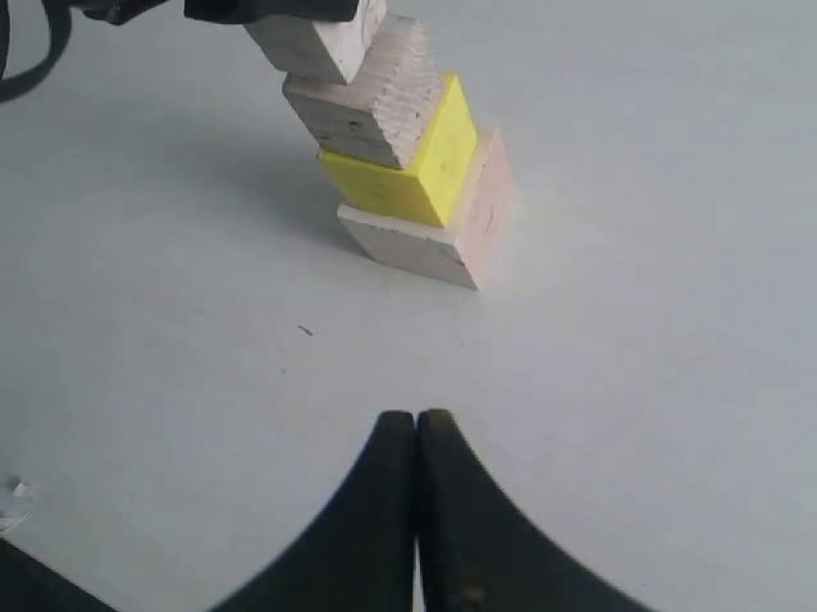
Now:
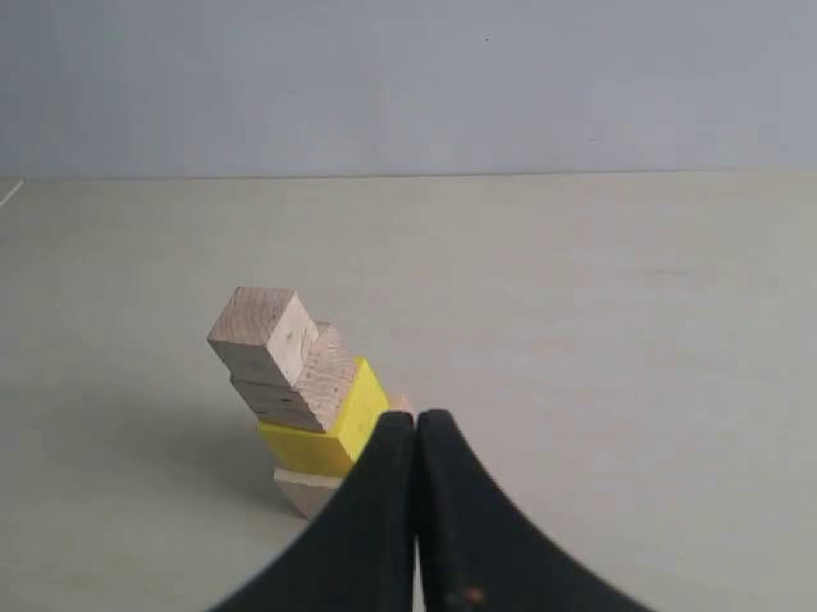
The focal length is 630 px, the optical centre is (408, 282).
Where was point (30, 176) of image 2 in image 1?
out of view
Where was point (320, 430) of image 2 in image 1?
[396, 166]
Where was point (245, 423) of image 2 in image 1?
[308, 152]
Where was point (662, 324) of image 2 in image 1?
out of view
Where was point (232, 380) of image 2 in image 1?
[285, 93]
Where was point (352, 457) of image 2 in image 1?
[434, 204]
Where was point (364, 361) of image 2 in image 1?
[455, 79]
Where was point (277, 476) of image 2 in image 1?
[341, 214]
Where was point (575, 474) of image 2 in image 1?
[693, 237]
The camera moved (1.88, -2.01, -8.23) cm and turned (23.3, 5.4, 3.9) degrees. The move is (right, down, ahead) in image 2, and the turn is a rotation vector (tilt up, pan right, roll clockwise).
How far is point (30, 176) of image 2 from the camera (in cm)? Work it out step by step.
Same point in image 1: out of view, so can't triangulate
Estimated depth ≈ 98.0 cm
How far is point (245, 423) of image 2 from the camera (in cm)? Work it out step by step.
Same point in image 1: (308, 152)
Lens distortion: small
With the camera's turn undone = (308, 152) rotated by (-23.3, -5.4, -3.9) degrees = (245, 421)
Shift in y = 421 − 423 = -2 px, too small to triangulate
Estimated depth ≈ 58.0 cm
